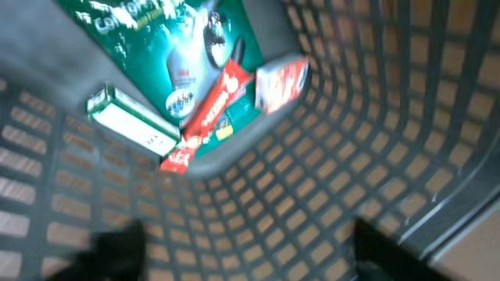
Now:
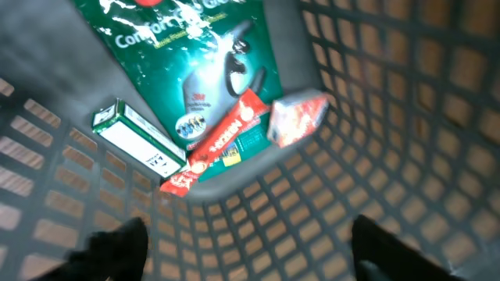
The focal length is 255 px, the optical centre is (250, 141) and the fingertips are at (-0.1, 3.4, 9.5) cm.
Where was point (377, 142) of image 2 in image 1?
[359, 95]
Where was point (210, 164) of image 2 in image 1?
[204, 138]
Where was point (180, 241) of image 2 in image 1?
[185, 212]
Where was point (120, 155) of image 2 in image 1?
[117, 138]
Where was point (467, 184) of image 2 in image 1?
[442, 120]
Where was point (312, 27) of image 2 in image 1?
out of view
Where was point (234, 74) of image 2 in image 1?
[215, 47]
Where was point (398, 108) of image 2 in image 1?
[373, 57]
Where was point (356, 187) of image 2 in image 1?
[344, 141]
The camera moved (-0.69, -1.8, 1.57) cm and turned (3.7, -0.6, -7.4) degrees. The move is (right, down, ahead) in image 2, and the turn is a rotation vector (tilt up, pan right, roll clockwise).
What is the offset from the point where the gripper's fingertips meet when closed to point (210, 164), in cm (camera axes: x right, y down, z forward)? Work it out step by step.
In image 1: (204, 138)
Lens distortion: small
With the camera's turn undone = (204, 138) rotated by (-3.7, 0.6, 7.4) degrees = (206, 149)
Disparity in y = 149 - 164 = -15 px
Pixels from centre = 149 - 141 = 8 px
Depth = (focal length * move down - pixels from centre * move ahead) / disparity = (255 * (-1.8) - 8 * 1.57) / (-15) = (-459 - 12.56) / (-15) = -471.56 / (-15) = 31.4 cm
Right of the camera = (x - centre x) * depth / focal length = (210 - 250) * 31.4 / 255 = -4.9 cm
Down from the camera = (y - centre y) * depth / focal length = (164 - 141) * 31.4 / 255 = 2.8 cm
Offset = (right, down, depth) - fingertips = (-4.9, 2.8, 31.4) - (-0.1, 3.4, 9.5) = (-4.8, -0.6, 21.9) cm
Between the fingers? no
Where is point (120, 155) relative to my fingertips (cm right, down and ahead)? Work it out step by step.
In image 1: (117, 138)
Lens distortion: small
With the camera's turn undone = (117, 138) rotated by (-3.7, 0.6, 7.4) degrees = (121, 138)
Disparity in y = 138 - 155 = -17 px
Pixels from centre = 138 - 141 = -3 px
Depth = (focal length * move down - pixels from centre * move ahead) / disparity = (255 * (-1.8) - (-3) * 1.57) / (-17) = (-459 - (-4.71)) / (-17) = -454.29 / (-17) = 26.7 cm
Right of the camera = (x - centre x) * depth / focal length = (120 - 250) * 26.7 / 255 = -13.6 cm
Down from the camera = (y - centre y) * depth / focal length = (155 - 141) * 26.7 / 255 = 1.5 cm
Offset = (right, down, depth) - fingertips = (-13.6, 1.5, 26.7) - (-0.1, 3.4, 9.5) = (-13.5, -1.9, 17.2) cm
Between the fingers? no
